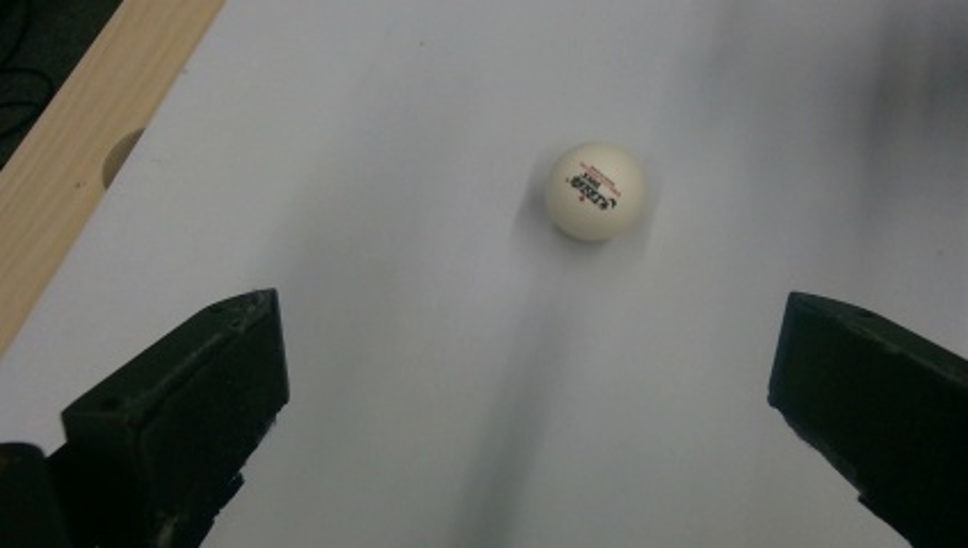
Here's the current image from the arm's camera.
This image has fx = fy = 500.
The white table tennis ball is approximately 4 cm in width.
